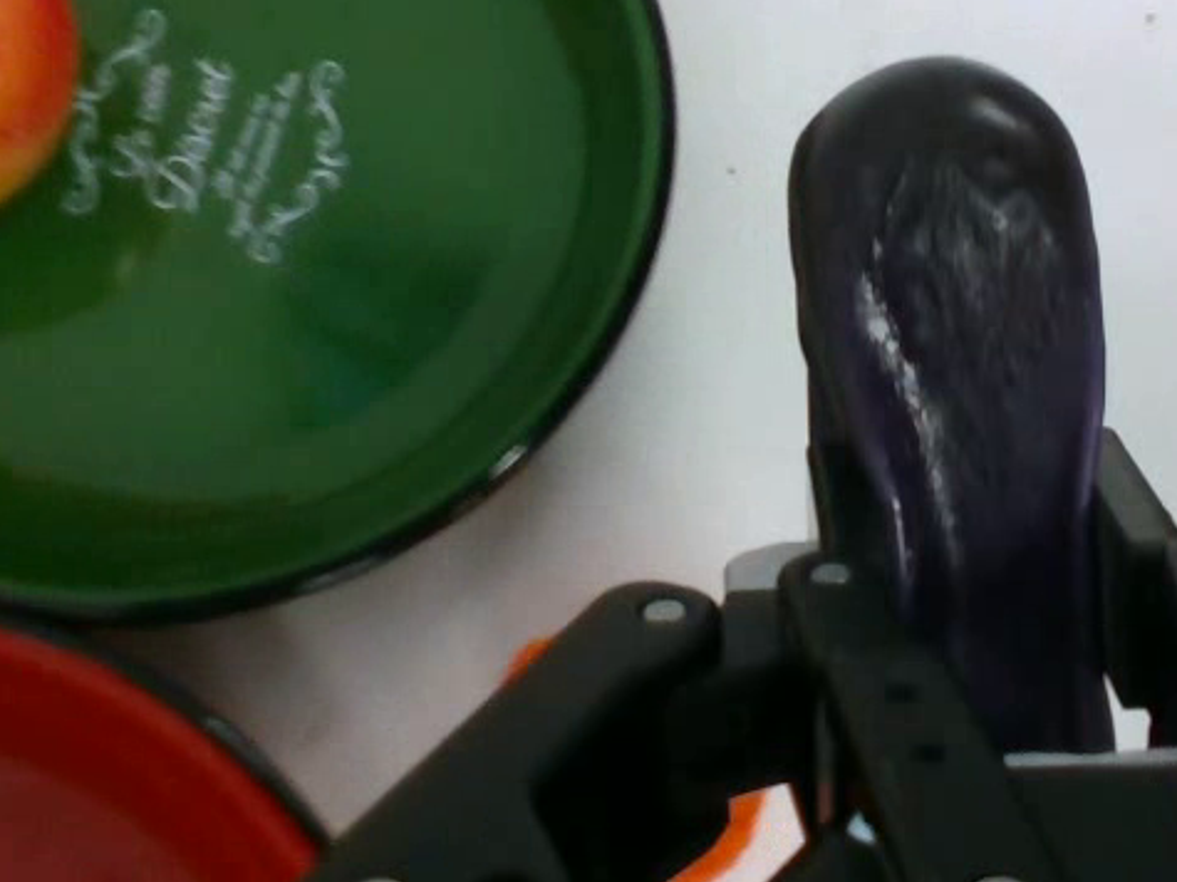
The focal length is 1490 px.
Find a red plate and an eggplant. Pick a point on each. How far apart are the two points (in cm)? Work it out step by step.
Red plate: at (58, 821), depth ≈ 30.1 cm
Eggplant: at (950, 424), depth ≈ 17.1 cm
Offset in the image plane ≈ 18.0 cm
Depth offset = 30.1 - 17.1 = 13.0 cm
Distance = sqrt(offset in the image plane^2 + depth offset^2) = sqrt(18.0^2 + 13.0^2) = 22.2 cm
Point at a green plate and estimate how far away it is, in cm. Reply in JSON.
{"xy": [308, 248], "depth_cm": 34.8}
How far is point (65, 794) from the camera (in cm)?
30.1
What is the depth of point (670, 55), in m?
0.35
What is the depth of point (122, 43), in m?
0.35
